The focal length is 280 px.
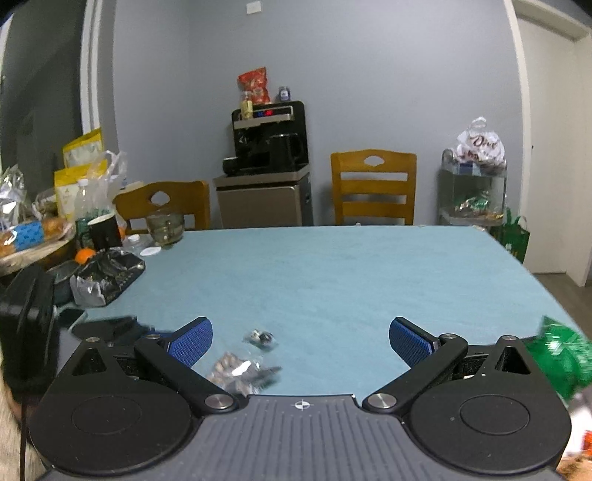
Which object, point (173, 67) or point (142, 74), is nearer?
point (142, 74)

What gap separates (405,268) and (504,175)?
3.624 ft

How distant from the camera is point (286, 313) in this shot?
377 mm

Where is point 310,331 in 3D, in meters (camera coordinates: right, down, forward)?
(0.010, 0.099, 0.337)

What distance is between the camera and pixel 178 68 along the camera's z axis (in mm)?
1250

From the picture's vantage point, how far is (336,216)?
4.583 feet

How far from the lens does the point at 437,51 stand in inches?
41.72

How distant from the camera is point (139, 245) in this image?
66.4cm

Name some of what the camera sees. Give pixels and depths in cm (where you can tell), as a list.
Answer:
- panda candy (262, 337): 31.5 cm
- wire cart (472, 185)
- foil bag (106, 276): 43.2 cm
- seed packet (241, 372): 24.6 cm
- green bag (562, 355)

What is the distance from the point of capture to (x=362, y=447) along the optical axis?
0.131ft

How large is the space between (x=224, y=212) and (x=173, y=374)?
4.188 ft

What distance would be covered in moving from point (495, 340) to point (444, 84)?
143.5 cm

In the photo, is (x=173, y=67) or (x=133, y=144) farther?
(x=173, y=67)

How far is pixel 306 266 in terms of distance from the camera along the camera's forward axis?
502 millimetres

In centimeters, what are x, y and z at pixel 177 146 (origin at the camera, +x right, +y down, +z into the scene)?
(-72.3, -60.9, 138.1)

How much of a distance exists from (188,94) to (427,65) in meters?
1.41

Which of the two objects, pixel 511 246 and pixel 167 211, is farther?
pixel 511 246

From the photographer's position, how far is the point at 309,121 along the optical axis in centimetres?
138.2
